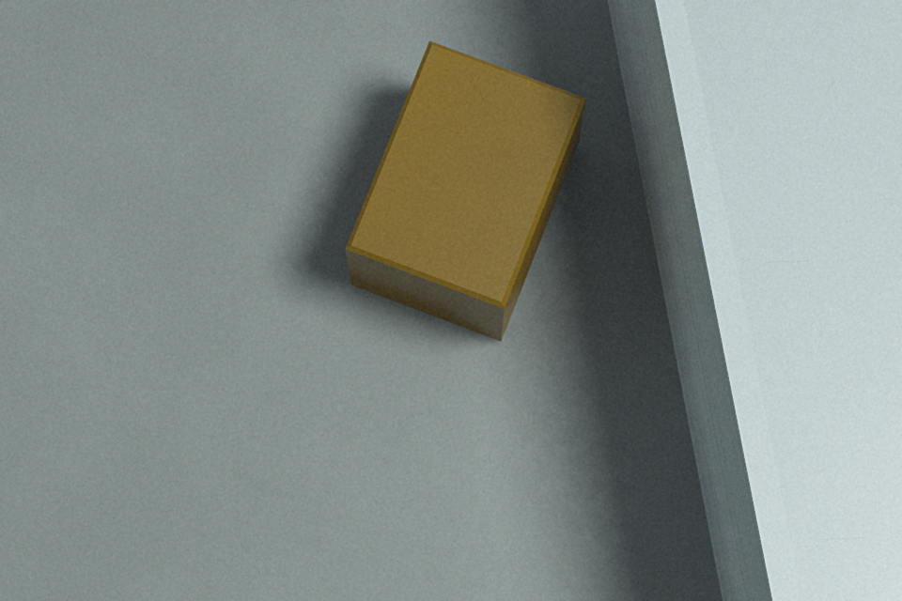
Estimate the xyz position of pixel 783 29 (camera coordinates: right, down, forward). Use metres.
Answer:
(0.070, -0.057, 0.573)

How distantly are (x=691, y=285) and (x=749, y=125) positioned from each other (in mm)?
64

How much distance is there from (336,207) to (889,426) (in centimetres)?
12.2

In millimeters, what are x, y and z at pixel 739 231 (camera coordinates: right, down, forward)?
(60, -14, 564)

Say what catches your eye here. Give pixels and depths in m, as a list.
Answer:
- block (464, 191): 0.533 m

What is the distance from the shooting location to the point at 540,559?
1.813ft

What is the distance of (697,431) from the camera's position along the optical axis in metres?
0.545

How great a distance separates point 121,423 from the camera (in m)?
0.558

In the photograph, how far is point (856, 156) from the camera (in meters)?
0.567

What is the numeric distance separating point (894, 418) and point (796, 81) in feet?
0.242

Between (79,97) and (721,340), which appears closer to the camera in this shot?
(721,340)

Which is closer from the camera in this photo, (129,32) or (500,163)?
(500,163)

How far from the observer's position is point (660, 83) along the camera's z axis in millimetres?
512

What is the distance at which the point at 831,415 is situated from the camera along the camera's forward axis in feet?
1.823

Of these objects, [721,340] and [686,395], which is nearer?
[721,340]

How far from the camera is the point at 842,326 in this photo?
560 mm

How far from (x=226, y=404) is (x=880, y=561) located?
136mm

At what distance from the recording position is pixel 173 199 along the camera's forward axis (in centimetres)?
56.8
